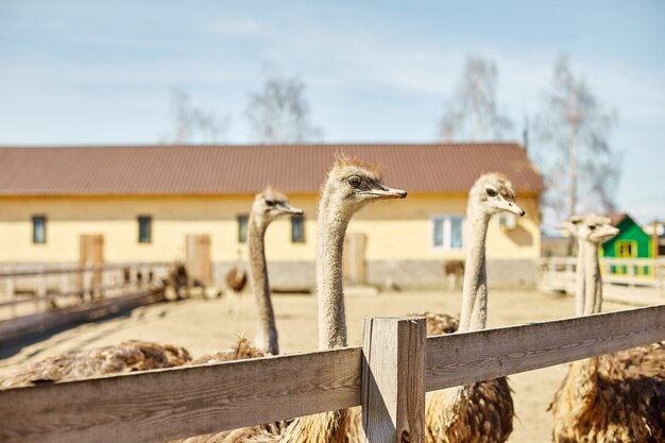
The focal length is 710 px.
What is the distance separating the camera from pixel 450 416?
383cm

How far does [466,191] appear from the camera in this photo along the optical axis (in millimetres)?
24344

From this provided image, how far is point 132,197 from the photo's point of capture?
24062 mm

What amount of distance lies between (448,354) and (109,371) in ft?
8.50

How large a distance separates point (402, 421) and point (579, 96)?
32966mm

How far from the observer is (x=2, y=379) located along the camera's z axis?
4355 mm

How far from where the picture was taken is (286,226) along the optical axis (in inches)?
933

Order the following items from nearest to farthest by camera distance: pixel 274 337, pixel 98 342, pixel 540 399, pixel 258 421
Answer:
1. pixel 258 421
2. pixel 274 337
3. pixel 540 399
4. pixel 98 342

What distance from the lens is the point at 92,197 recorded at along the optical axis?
2406 cm

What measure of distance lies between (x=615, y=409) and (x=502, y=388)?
2.30 ft

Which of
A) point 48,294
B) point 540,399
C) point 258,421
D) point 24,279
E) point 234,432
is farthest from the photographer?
point 24,279

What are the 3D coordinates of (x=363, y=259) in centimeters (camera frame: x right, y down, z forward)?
(104, 126, 2358)

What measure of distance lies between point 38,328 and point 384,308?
770cm

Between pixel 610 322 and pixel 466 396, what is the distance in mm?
910

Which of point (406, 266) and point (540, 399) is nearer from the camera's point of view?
point (540, 399)

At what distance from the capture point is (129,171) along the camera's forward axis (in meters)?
25.2

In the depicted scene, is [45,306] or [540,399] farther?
[45,306]

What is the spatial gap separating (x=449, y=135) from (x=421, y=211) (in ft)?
49.5

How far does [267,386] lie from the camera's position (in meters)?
2.07

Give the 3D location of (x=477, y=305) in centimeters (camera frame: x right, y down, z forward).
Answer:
(85, 49, 420)

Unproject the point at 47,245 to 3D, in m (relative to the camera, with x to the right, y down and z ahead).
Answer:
(-9.53, 0.82, 23.83)

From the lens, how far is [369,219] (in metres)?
23.4
